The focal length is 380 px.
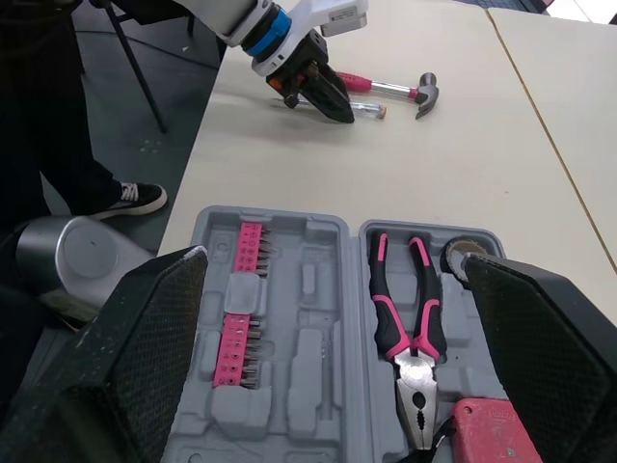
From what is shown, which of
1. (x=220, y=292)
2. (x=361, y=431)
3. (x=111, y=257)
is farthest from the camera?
(x=111, y=257)

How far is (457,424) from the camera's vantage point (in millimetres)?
226

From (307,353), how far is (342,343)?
24 mm

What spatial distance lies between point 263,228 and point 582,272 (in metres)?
0.28

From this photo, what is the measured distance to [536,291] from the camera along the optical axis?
2.81 inches

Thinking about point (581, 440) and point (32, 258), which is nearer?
point (581, 440)

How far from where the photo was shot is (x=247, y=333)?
24.4 centimetres

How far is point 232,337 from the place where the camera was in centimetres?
24.2

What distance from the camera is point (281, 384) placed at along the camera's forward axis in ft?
0.77

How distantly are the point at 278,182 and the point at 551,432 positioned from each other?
30.2cm

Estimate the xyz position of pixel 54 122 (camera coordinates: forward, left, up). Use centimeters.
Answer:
(84.6, 57.0, 25.8)

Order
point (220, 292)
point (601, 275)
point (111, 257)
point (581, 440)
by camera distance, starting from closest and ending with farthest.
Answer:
point (581, 440) → point (220, 292) → point (601, 275) → point (111, 257)

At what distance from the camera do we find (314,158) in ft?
1.22

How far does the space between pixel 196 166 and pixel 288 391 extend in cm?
22.0

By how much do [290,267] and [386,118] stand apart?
22.9 cm

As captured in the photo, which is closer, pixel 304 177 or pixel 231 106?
pixel 304 177

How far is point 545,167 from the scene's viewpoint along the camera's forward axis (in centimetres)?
40.3

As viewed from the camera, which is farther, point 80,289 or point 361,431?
point 80,289

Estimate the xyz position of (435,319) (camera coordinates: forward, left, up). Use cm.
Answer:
(26.2, -8.9, -5.8)

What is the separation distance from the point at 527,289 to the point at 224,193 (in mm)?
289

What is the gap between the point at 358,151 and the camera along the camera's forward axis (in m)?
0.38

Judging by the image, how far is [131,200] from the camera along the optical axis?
3.762ft

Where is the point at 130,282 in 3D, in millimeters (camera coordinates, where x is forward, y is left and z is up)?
(72, 33, -9)
